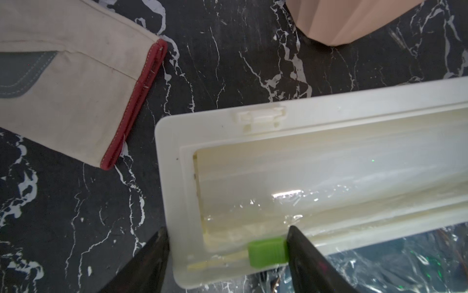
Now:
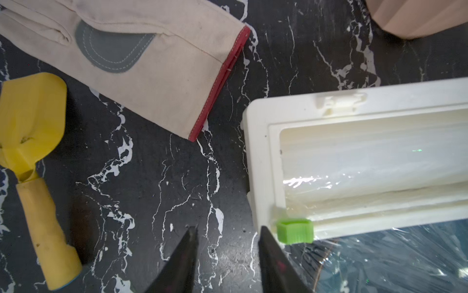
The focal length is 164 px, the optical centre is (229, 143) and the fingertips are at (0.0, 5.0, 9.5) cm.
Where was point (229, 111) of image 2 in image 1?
[151, 132]
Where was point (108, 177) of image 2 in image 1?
[7, 220]
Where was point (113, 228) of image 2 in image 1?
[15, 281]
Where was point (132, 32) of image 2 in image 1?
[25, 51]
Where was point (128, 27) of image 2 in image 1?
[19, 46]
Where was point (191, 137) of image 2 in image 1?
[103, 165]
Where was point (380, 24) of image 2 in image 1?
[305, 32]
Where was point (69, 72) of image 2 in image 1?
out of view
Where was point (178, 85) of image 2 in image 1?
[86, 108]
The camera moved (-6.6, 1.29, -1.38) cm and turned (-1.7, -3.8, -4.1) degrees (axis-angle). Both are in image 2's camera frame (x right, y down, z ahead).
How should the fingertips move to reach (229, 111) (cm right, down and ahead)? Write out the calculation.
Match in image 1: (151, 132)
Lens distortion: small
Without the rotation = (151, 132) rotated by (1.7, 3.8, 4.1) degrees = (165, 122)
Shift in x = 165 − 229 = -64 px
Pixels from centre = 165 − 229 = -64 px
Depth = (focal length × move right − pixels from centre × move ahead) / shift = (164 × (-6.6) − (-64) × (-1.38)) / (-64) = (-1082.4 − 88.32) / (-64) = -1170.72 / (-64) = 18.3 cm
Right of the camera ≈ 0.1 cm
Down from the camera ≈ -3.3 cm
From the fingertips = (right, down, depth) − fingertips = (0.1, -3.3, 18.3) − (0.0, 5.0, 9.5) = (0.1, -8.3, 8.8) cm
Between the fingers? no
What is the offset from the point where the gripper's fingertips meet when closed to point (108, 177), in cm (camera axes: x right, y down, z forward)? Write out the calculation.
Match in image 1: (7, 220)
Lens distortion: small
Without the rotation = (7, 220) rotated by (1.7, 3.8, 4.1) degrees = (33, 194)
Shift in x = 33 − 108 = -75 px
Pixels from centre = 33 − 229 = -196 px
Depth = (focal length × move right − pixels from centre × move ahead) / shift = (164 × (-6.6) − (-196) × (-1.38)) / (-75) = (-1082.4 − 270.48) / (-75) = -1352.88 / (-75) = 18.0 cm
Right of the camera ≈ -13.2 cm
Down from the camera ≈ 3.5 cm
From the fingertips = (right, down, depth) − fingertips = (-13.2, 3.5, 18.0) − (0.0, 5.0, 9.5) = (-13.2, -1.5, 8.5) cm
Between the fingers? no
